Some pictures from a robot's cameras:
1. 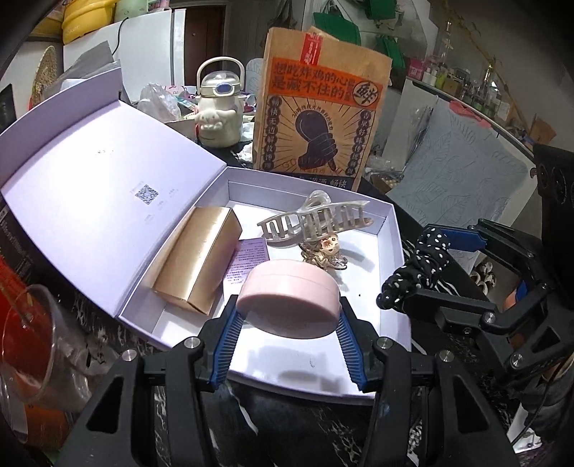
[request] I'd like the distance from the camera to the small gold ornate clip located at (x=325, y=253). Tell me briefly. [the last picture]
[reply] I'd estimate 0.212 m.
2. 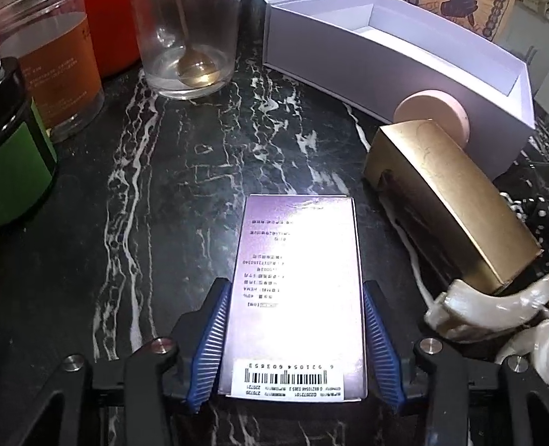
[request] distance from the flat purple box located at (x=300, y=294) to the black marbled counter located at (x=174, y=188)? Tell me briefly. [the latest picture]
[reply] Around 0.094 m.
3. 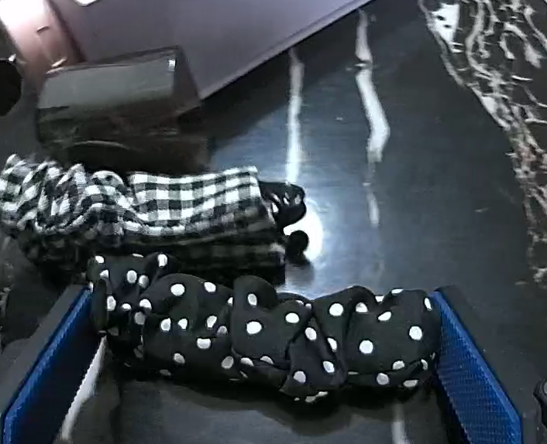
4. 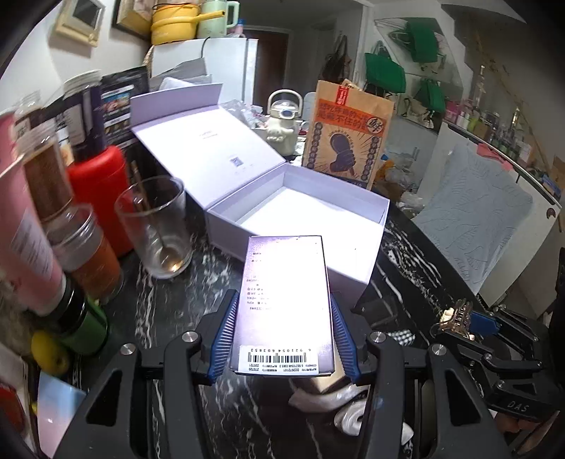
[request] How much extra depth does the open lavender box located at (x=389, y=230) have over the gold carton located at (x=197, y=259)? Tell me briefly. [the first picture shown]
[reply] 0.066 m farther.
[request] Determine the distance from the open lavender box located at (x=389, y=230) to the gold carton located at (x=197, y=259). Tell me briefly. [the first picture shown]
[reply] The distance is about 0.212 m.
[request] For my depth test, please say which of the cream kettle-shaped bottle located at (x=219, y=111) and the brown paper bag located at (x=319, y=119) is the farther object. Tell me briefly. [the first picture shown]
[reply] That would be the cream kettle-shaped bottle.
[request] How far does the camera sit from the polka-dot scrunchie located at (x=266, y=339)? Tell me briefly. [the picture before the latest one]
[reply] That's 0.099 m.
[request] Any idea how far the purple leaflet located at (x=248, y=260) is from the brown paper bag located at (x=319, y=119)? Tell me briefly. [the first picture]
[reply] Somewhere around 0.184 m.
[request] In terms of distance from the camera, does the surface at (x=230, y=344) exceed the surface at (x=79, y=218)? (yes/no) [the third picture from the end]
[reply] no
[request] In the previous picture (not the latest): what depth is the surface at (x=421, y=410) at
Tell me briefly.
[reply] About 0.111 m.
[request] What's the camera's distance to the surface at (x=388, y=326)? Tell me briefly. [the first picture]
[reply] It's about 0.181 m away.
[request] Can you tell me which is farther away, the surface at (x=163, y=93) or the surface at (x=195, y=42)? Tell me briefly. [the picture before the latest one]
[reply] The surface at (x=195, y=42) sits farther back.
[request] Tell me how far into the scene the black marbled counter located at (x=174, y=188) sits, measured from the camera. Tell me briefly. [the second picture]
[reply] Roughly 0.163 m.
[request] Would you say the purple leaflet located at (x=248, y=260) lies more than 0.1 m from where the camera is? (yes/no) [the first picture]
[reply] yes
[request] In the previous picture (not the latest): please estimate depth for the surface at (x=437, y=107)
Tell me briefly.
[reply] Its depth is about 0.164 m.
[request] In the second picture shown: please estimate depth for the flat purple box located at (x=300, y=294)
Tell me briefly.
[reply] 0.111 m from the camera.
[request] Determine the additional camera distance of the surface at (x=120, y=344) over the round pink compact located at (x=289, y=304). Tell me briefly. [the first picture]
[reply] 0.069 m.
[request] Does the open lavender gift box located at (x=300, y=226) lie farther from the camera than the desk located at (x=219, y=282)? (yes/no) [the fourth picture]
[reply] yes
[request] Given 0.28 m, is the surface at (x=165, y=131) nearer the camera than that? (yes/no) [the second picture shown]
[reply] yes
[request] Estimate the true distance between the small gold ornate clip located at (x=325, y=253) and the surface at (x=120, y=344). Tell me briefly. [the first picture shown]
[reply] I'd say 0.229 m.
